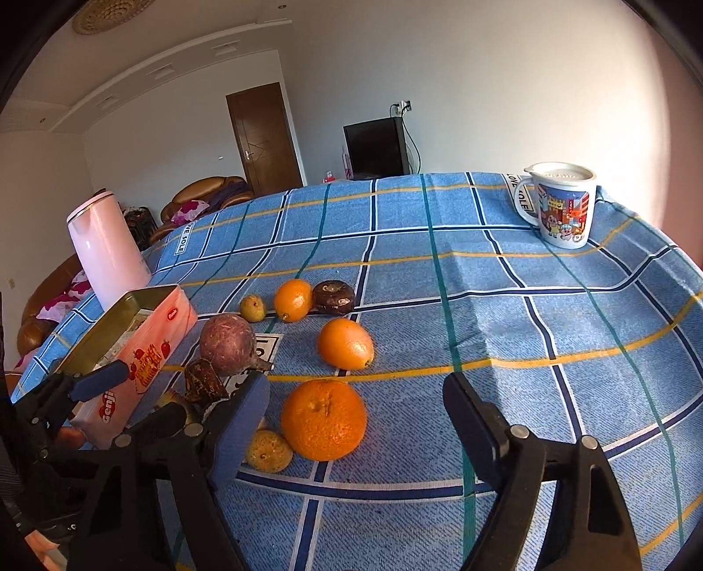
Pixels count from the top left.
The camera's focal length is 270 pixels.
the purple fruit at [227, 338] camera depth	0.172 metres.
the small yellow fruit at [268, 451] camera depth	0.121 metres.
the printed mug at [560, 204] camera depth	0.234 metres.
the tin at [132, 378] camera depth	0.181 metres.
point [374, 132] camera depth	1.520 metres.
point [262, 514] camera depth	0.106 metres.
